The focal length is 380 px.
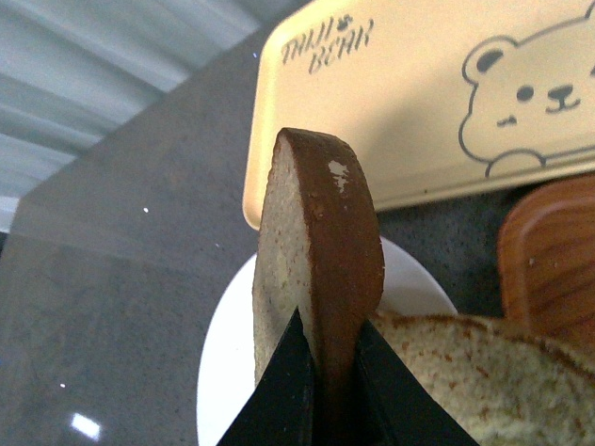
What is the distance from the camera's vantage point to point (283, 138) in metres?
0.103

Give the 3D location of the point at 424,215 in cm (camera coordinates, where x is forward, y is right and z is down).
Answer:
(22.9, 7.7, -0.4)

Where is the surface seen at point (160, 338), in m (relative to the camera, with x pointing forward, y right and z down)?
(0.397, -0.146, 0.123)

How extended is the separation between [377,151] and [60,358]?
553mm

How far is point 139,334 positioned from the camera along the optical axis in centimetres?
42.7

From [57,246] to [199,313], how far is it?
1.599 ft

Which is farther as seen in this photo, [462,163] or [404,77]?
[404,77]

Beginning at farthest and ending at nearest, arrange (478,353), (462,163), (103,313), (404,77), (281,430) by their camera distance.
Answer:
(103,313), (404,77), (462,163), (478,353), (281,430)

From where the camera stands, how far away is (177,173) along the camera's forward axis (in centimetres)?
47.2

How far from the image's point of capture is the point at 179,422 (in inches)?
13.30

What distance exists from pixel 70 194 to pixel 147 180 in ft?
1.067

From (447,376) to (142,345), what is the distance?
372 mm

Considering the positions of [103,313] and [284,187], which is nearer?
[284,187]

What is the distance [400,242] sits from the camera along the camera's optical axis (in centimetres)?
23.5

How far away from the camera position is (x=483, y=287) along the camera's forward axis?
19.3 centimetres

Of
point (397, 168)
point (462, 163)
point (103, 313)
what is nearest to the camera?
point (462, 163)

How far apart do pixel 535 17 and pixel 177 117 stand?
1.421 feet

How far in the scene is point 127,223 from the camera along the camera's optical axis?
52.9cm

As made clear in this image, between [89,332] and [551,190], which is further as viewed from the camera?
[89,332]

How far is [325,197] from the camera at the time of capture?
0.086 m

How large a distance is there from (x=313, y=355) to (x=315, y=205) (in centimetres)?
3.2

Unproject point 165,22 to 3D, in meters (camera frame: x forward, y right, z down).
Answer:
(0.447, -0.158, -0.240)

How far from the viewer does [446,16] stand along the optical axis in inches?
10.31
